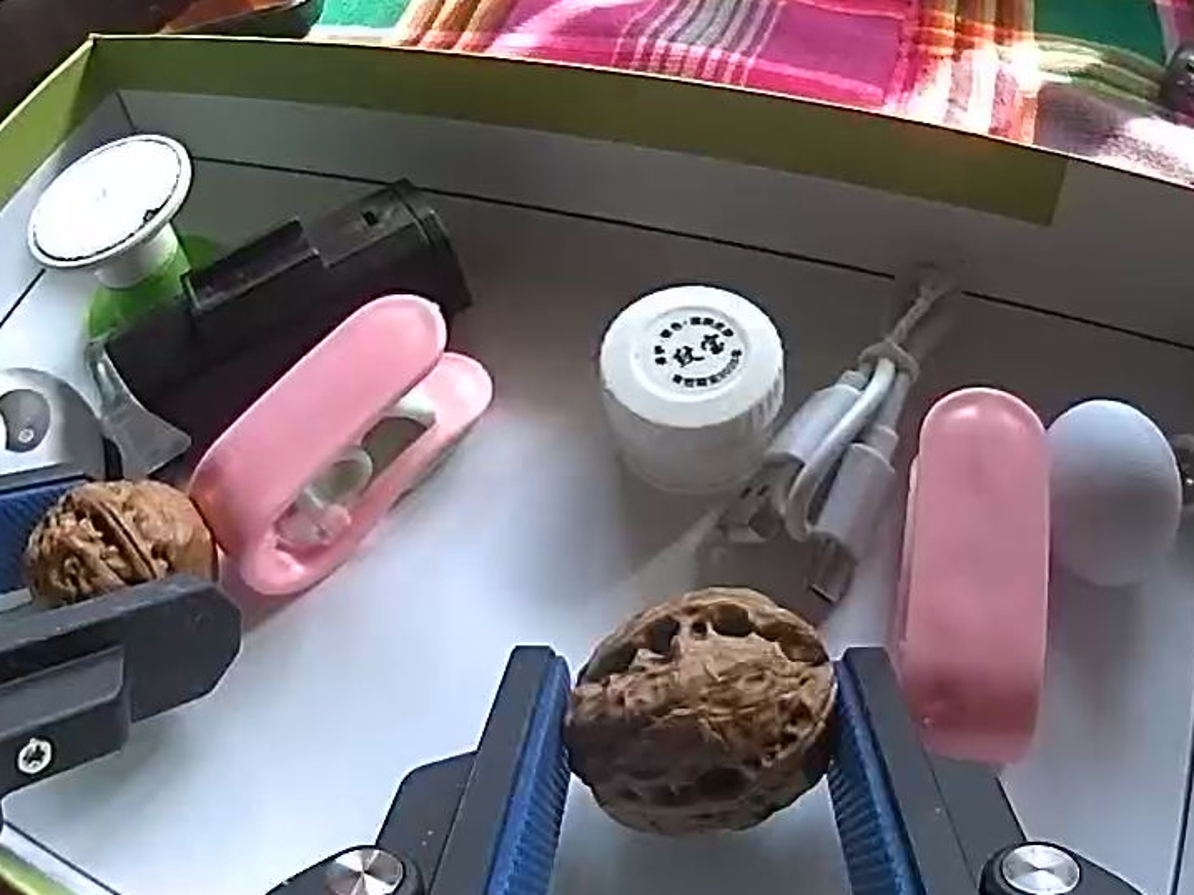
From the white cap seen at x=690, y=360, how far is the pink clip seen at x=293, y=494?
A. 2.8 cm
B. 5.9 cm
B. 5.9 cm
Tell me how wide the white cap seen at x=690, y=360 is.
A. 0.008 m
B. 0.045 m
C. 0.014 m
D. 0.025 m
D. 0.025 m
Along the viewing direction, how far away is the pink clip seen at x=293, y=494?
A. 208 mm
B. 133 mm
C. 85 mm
B. 133 mm
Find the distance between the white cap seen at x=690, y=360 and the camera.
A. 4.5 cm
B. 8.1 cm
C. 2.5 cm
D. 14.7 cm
D. 14.7 cm
